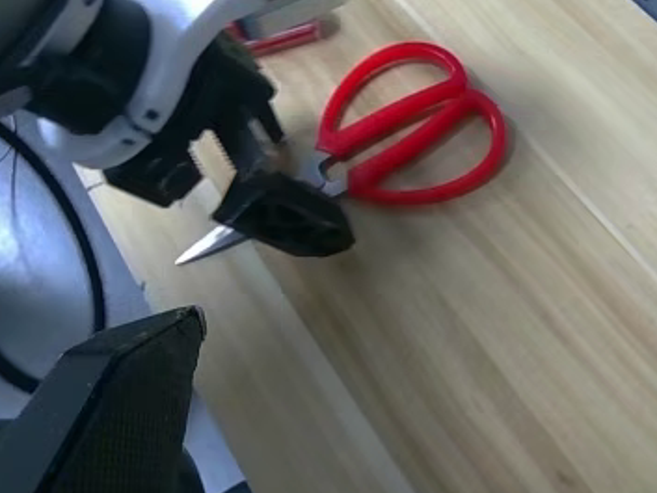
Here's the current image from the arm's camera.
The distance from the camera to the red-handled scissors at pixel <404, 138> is 346 millimeters.
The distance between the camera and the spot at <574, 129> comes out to 344 millimeters.
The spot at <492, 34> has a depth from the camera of 378 millimeters.
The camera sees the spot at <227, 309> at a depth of 328 millimeters.
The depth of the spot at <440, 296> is 315 millimeters.
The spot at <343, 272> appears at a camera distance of 328 millimeters.
